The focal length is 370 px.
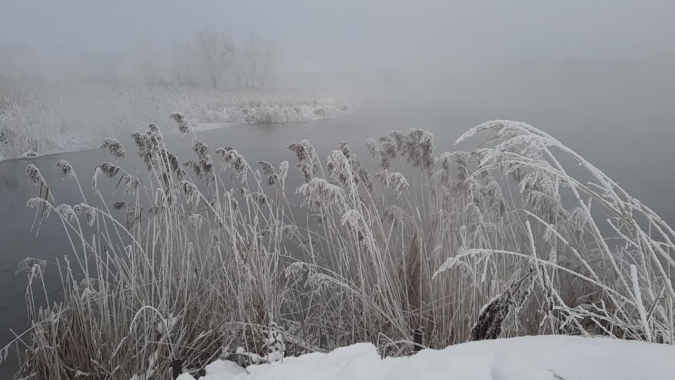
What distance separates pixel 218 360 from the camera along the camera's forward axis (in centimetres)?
153

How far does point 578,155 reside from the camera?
105 cm

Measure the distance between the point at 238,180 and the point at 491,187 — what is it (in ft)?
11.1

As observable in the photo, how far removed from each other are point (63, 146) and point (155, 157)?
6.04 metres

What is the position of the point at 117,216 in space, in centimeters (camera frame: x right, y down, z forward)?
(-260, 32, 438)

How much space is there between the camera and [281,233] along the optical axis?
2.06m

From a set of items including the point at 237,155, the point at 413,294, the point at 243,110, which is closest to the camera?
the point at 237,155

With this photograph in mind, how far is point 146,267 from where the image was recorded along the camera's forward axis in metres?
2.22

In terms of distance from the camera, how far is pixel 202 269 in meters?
2.13

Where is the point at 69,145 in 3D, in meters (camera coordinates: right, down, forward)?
(-4.83, -0.79, 6.66)

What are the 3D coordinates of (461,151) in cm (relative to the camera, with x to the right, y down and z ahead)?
(55, -17, 162)

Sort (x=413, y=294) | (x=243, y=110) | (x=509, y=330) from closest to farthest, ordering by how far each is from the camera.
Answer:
(x=509, y=330) → (x=413, y=294) → (x=243, y=110)

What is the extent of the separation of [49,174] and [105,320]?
15.4ft

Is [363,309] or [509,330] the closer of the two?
[509,330]

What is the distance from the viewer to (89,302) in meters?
1.91

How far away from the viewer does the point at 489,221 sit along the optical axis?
8.32ft

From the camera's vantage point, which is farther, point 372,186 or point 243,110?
point 243,110

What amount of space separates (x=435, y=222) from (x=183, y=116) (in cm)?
169

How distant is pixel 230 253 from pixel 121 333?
0.68 meters

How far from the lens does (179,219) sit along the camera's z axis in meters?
2.34

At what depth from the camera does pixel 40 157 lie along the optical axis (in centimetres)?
627

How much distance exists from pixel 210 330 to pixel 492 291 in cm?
138

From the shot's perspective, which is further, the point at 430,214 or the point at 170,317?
the point at 430,214
